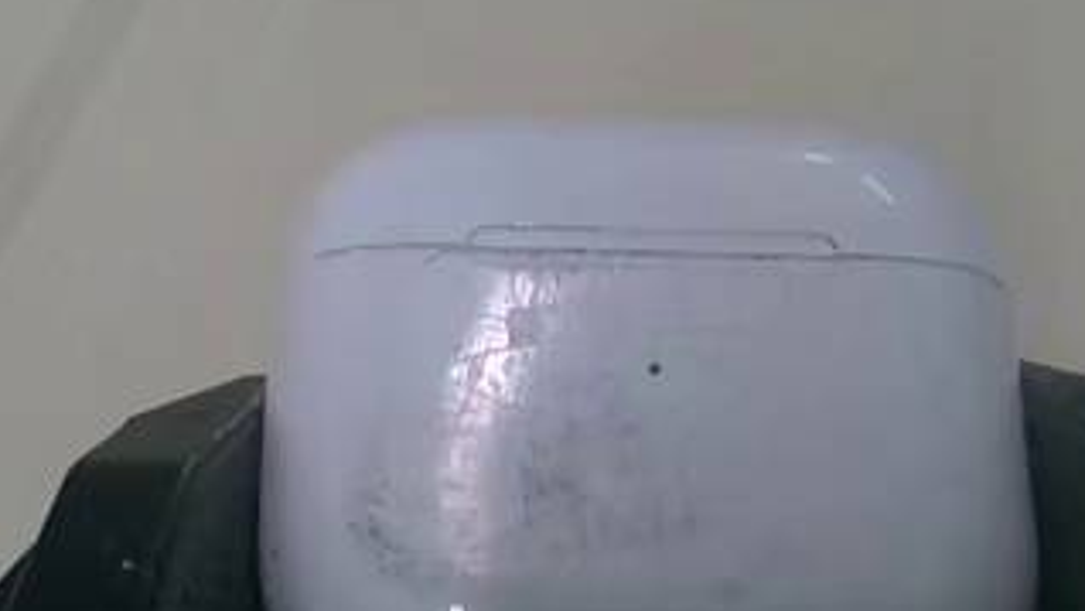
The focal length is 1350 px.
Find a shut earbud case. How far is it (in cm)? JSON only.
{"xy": [653, 459], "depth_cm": 7.7}
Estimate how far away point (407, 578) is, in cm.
7.8
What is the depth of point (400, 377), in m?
0.082
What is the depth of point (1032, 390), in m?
0.089
